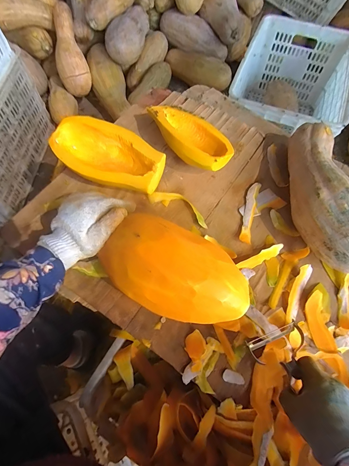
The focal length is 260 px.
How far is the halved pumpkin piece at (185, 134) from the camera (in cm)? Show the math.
Edges: (148, 107), (222, 168)
True span ~ 21.5 cm
Apparent span = sqrt((222 - 148)**2 + (168 - 107)**2) = 96 px
Depth = focal length * true span / apparent span = 260 * 21.5 / 96 = 58.2 cm
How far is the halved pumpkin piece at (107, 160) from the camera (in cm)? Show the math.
Edges: (52, 133), (162, 174)
True span ~ 24.8 cm
Apparent span = sqrt((162 - 52)**2 + (174 - 133)**2) = 117 px
Depth = focal length * true span / apparent span = 260 * 24.8 / 117 = 55.1 cm
